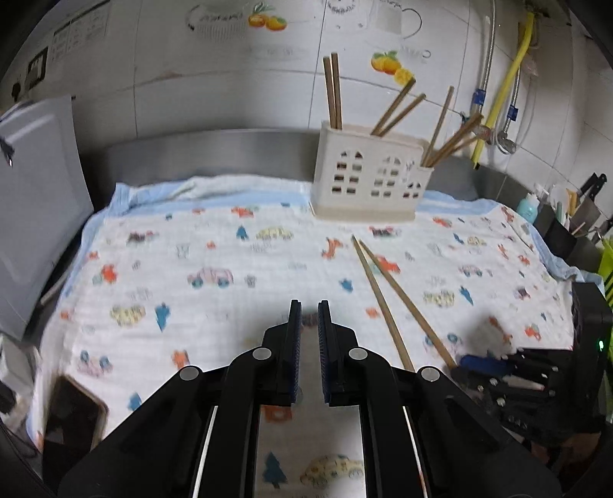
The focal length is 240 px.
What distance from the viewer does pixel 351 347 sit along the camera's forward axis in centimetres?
8.7

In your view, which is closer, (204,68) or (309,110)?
(204,68)

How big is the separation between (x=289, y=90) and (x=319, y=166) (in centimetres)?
16.2

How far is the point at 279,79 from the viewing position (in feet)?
1.08

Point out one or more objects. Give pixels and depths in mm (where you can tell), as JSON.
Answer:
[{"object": "bottle", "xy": [531, 205]}, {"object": "holder", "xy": [368, 180], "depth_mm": 334}, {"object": "white appliance", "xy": [38, 211]}, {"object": "phone", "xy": [77, 414]}, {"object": "yellow hose", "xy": [510, 77]}]

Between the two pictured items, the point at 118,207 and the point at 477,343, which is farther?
the point at 118,207

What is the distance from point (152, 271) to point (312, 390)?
228 millimetres

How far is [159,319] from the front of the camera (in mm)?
200

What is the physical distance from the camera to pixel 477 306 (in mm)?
261

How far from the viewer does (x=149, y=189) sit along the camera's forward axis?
348mm

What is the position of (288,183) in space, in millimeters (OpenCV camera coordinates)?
(-38, -118, 419)

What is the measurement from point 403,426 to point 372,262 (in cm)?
27.0

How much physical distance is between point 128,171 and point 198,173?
0.15 meters

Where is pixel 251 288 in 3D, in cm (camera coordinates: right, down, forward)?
(-6.3, 4.4, 25.1)

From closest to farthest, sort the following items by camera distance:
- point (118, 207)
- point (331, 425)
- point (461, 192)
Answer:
point (331, 425) < point (118, 207) < point (461, 192)

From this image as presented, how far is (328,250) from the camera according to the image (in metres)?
0.32

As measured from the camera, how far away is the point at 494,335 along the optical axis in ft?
0.73

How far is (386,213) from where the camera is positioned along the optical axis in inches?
15.09
